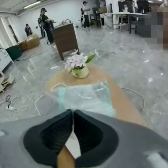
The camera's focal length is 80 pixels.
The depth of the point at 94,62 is 5.0 feet.
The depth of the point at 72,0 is 10.7 feet.
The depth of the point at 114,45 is 6.4 feet.
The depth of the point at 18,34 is 11.3 feet.
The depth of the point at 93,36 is 9.1 feet.
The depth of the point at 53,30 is 4.0 feet.
